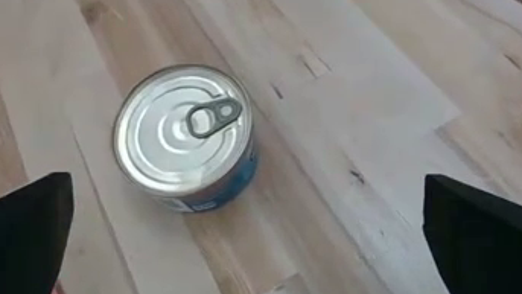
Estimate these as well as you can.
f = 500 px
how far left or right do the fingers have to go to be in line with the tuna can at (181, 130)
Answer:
2 cm to the left
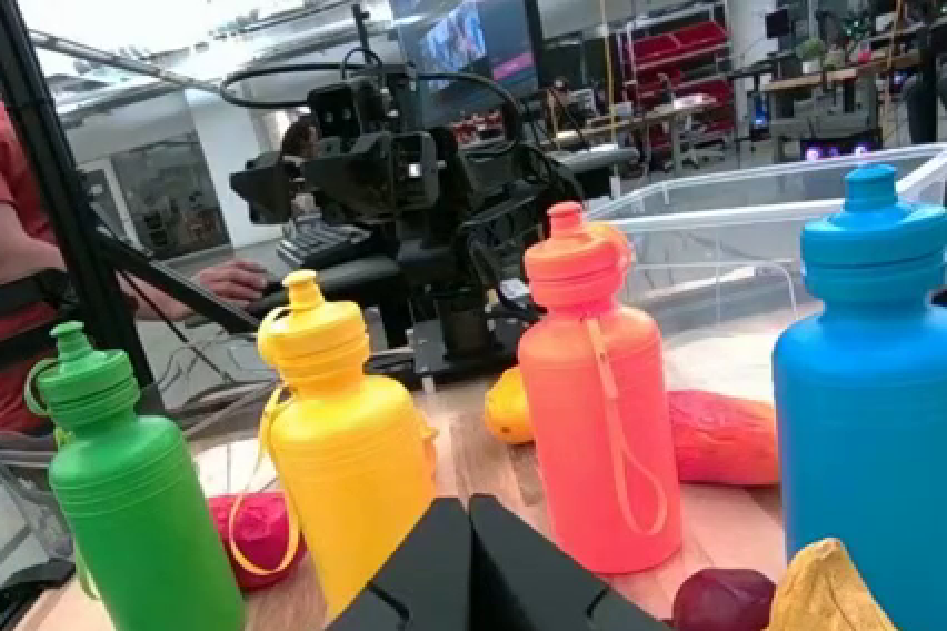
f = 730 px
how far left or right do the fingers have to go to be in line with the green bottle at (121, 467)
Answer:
15 cm to the left
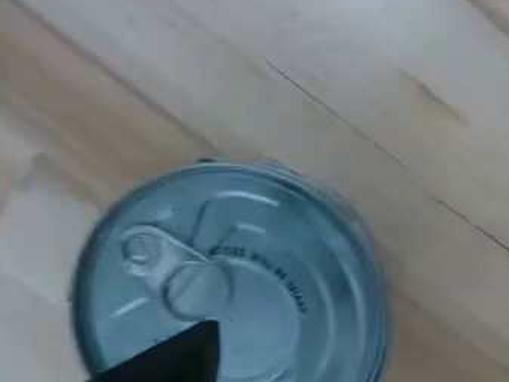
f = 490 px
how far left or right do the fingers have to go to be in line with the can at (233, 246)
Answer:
4 cm to the left
